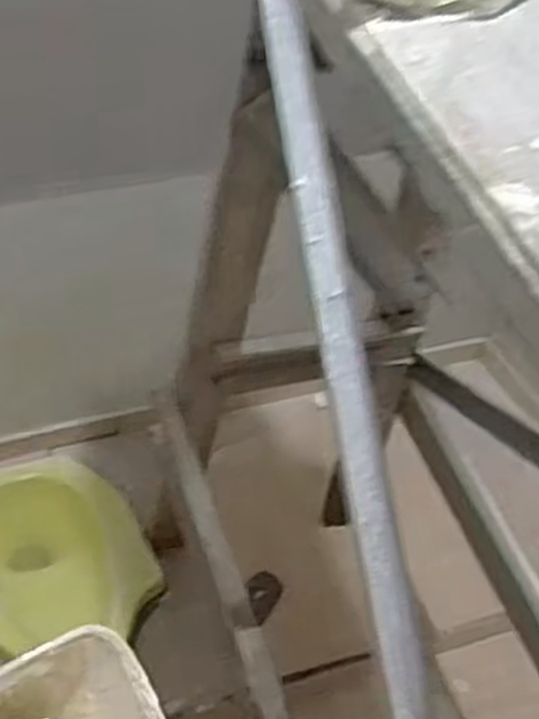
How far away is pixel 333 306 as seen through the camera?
785 mm

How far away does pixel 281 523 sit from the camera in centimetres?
164.0

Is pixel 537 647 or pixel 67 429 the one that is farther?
pixel 67 429

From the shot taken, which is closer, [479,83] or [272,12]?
[479,83]

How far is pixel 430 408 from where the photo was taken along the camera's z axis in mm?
1387

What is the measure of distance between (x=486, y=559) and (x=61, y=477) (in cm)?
74.4

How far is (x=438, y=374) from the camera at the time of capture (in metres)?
1.342

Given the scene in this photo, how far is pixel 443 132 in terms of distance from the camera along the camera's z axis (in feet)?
2.205

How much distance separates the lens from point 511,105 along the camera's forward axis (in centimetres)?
70.9

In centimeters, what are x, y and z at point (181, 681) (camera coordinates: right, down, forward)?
(-13.9, 51.4, 143.3)

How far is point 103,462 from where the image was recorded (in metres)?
1.772

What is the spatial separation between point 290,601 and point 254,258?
0.740m

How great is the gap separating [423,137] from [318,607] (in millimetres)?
1066

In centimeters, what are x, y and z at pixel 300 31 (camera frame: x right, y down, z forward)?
(2.3, -27.5, 83.0)

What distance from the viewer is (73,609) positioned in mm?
1436

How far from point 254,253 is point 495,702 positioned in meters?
0.938

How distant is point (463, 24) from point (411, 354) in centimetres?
64.7

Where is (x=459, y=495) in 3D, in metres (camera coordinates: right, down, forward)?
(0.265, 0.195, 1.326)

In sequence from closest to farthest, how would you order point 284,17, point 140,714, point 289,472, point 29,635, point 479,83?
point 140,714 → point 479,83 → point 284,17 → point 29,635 → point 289,472

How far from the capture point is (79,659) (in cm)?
39.7

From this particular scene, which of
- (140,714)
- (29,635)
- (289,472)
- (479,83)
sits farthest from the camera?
(289,472)

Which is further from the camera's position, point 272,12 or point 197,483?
point 197,483

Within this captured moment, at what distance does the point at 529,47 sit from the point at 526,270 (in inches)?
9.89
